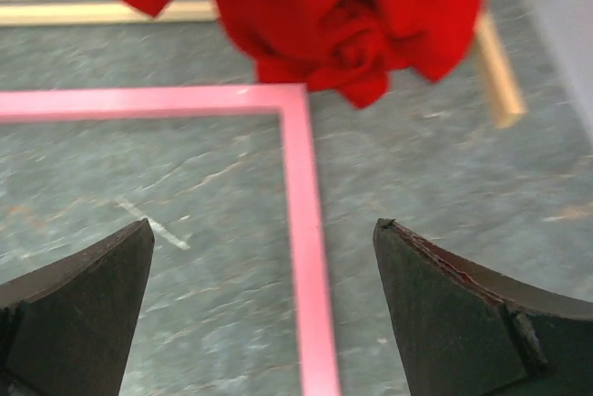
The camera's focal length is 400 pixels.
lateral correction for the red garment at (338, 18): 5.9cm right.
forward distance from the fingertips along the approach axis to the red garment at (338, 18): 21.8cm.
